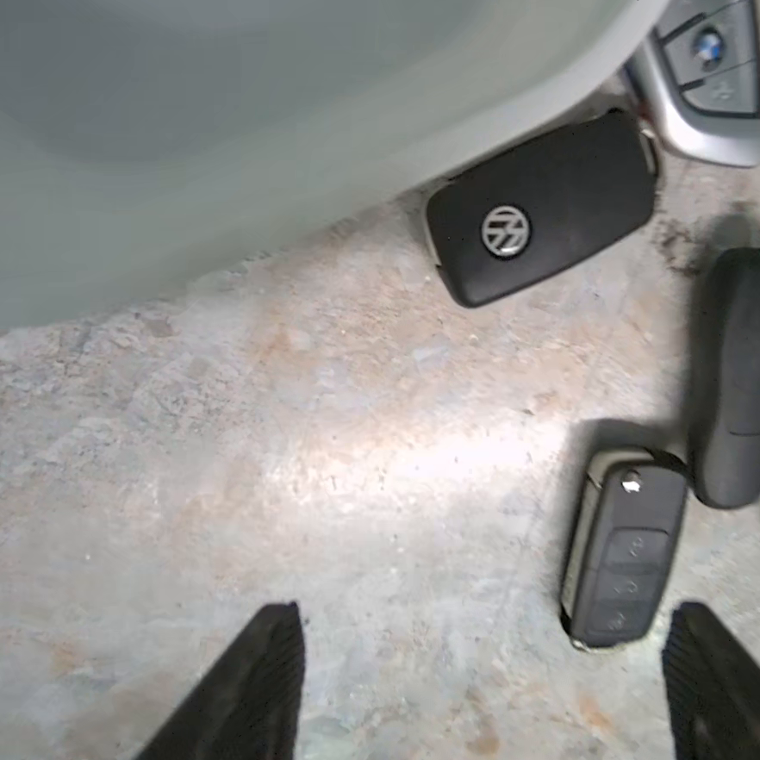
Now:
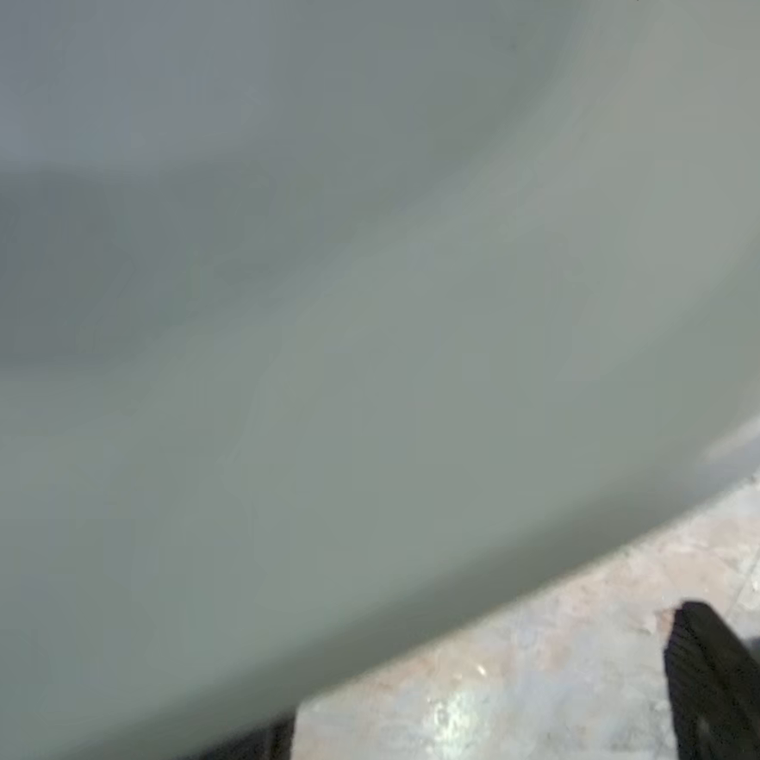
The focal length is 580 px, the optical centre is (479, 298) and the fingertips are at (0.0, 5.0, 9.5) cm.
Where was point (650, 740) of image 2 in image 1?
[531, 506]
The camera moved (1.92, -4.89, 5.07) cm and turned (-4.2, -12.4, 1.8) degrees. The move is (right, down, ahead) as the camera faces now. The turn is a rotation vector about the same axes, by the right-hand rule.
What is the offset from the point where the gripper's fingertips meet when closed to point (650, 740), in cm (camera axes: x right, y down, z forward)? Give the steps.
Same point in image 1: (531, 506)
Lens distortion: small
With the camera's turn undone = (531, 506) rotated by (4.2, 12.4, -1.8) degrees = (665, 463)
Parallax in y = 463 − 740 = -277 px
Pixels from centre = 463 − 298 = 165 px
Depth = (focal length × move down − pixels from centre × move ahead) ÷ parallax = (580 × (-4.89) − 165 × 5.07) ÷ (-277) = (-2836.2 − 836.55) ÷ (-277) = -3672.75 ÷ (-277) = 13.3 cm
Right of the camera ≈ 4.0 cm
Down from the camera ≈ 9.5 cm
Offset = (right, down, depth) − fingertips = (4.0, 9.5, 13.3) − (0.0, 5.0, 9.5) = (4.0, 4.5, 3.8) cm
If I closed now, would that point be between the fingertips? no
